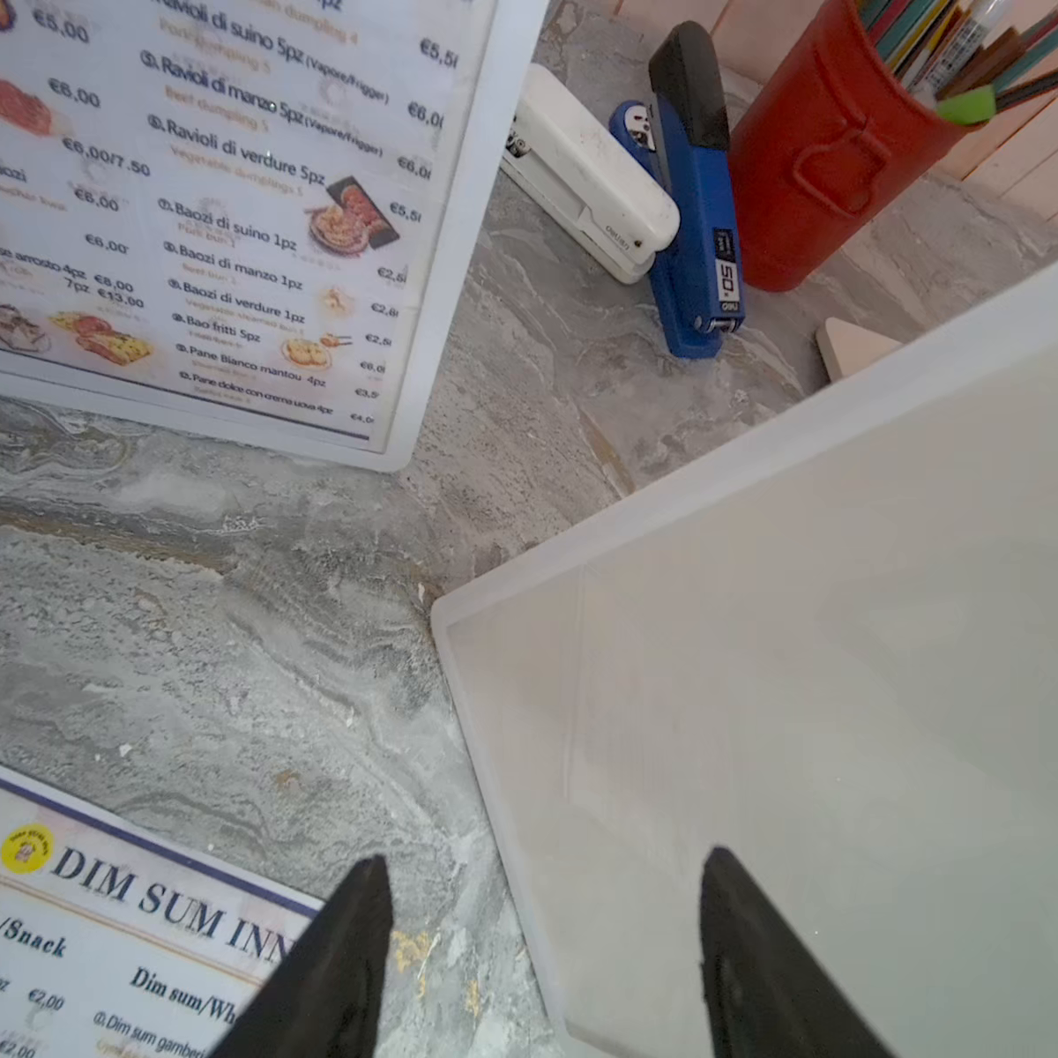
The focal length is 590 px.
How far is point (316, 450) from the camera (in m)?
0.23
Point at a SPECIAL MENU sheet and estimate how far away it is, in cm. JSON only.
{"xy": [144, 185], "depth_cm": 15.1}
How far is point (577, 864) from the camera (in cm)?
19.3
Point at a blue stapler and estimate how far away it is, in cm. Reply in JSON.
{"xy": [674, 130], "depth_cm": 30.5}
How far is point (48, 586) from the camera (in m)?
0.20
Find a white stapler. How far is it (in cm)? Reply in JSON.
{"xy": [568, 163], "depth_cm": 28.7}
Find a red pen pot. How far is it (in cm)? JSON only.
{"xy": [832, 141], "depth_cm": 27.8}
